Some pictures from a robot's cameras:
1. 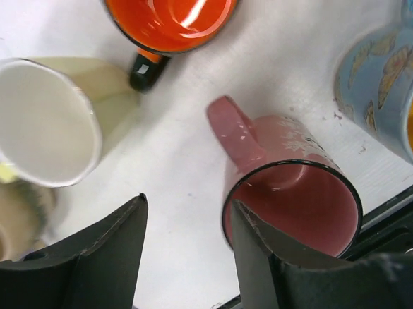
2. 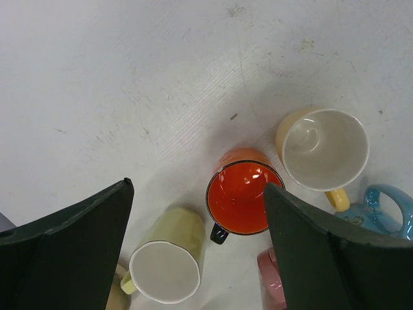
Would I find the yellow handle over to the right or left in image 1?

left

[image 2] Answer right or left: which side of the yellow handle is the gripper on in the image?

left

